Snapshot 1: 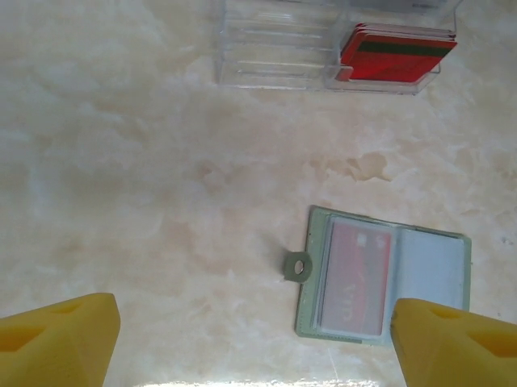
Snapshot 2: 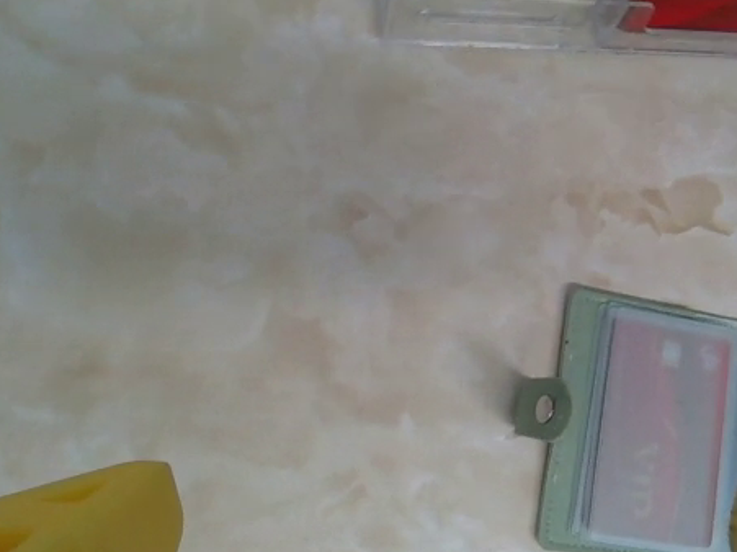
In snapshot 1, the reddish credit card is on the right.
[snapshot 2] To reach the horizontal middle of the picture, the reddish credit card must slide left.
